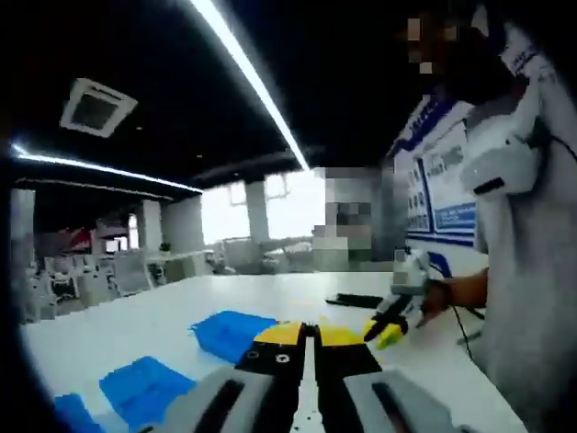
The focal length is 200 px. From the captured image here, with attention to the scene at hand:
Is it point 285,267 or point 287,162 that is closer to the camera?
point 285,267

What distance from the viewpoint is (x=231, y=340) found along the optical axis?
13.87 inches

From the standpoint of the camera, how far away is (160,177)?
12.683ft

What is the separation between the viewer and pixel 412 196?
8.409 feet

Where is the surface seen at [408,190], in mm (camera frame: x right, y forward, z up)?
(1950, 2723, 470)

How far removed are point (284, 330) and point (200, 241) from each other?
18.685 ft

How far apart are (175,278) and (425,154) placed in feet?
16.656

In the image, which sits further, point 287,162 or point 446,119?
point 287,162

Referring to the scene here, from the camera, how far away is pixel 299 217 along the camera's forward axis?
16.037 feet

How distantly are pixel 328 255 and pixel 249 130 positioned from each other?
7.832 ft

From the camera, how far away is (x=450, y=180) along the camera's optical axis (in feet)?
4.938

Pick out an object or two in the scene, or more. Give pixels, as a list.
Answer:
- bins [144, 388]

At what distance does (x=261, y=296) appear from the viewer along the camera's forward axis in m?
0.681

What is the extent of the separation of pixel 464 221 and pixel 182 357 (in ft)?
7.157

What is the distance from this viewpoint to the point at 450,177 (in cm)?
150.0

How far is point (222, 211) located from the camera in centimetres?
530.3

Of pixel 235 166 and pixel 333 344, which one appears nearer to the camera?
pixel 333 344

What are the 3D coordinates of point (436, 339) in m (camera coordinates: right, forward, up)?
(0.277, 0.225, -0.225)
